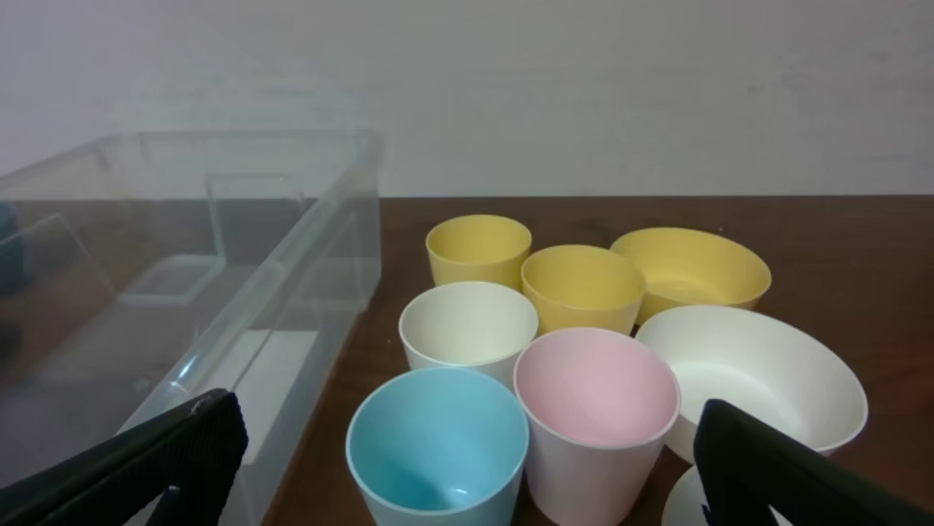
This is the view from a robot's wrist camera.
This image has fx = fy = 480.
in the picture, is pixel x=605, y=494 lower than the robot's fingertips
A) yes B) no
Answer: A) yes
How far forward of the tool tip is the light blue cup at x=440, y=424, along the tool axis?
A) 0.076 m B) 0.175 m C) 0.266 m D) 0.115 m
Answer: D) 0.115 m
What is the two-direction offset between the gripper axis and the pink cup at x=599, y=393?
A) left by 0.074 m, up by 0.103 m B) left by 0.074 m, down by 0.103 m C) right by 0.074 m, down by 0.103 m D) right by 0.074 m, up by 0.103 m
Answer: C) right by 0.074 m, down by 0.103 m
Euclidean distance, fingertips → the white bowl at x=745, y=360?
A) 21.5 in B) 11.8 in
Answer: B) 11.8 in
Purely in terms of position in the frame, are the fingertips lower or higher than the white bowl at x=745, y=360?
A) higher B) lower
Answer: B) lower
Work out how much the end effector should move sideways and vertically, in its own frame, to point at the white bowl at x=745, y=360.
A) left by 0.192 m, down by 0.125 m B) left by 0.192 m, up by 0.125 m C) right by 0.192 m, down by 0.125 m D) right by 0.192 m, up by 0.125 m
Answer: C) right by 0.192 m, down by 0.125 m
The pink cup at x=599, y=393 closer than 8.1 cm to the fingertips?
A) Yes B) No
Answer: B) No
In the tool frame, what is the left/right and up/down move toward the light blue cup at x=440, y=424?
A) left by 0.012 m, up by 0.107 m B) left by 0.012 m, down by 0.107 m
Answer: B) left by 0.012 m, down by 0.107 m
